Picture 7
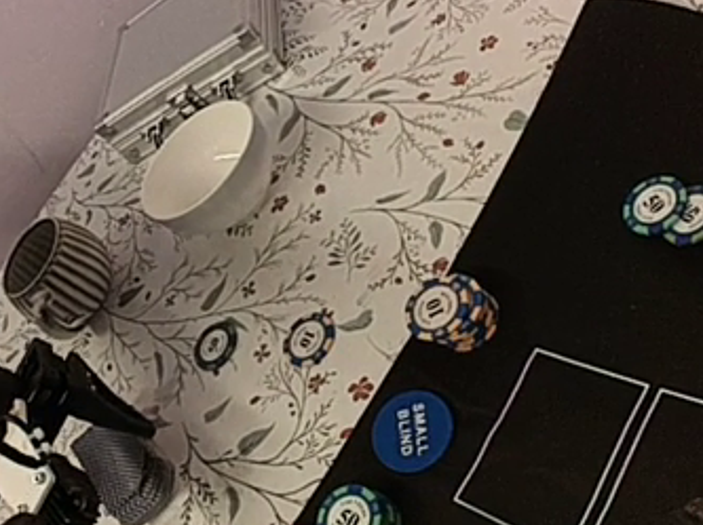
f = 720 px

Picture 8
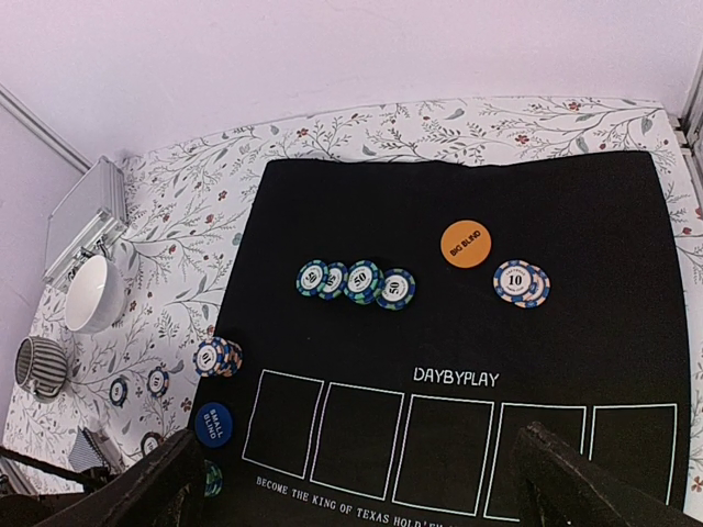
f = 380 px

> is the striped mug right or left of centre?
left
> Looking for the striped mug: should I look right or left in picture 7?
left
